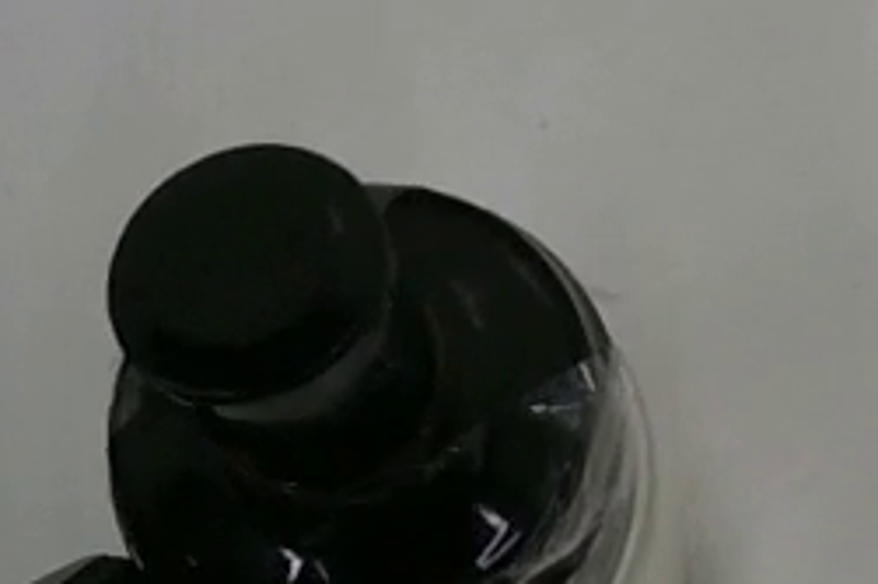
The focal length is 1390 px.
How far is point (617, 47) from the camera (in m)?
0.280
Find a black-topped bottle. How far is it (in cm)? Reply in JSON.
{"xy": [386, 494], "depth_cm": 13.4}
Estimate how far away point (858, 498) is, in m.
0.245
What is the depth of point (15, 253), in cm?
28.0
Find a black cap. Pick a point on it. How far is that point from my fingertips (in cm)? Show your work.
Where the fingertips would meet: at (542, 581), depth ~ 14.9 cm
Black cap: at (253, 267), depth ~ 11.4 cm
Ahead = object depth - fingertip depth = 11.4 - 14.9 = -3.5 cm
Right of the fingertips ~ -2.2 cm
Down from the fingertips ~ -3.0 cm
Distance = sqrt(ahead**2 + right**2 + down**2) = sqrt((-3.5)**2 + (-2.2)**2 + (-3.0)**2) = 5.1 cm
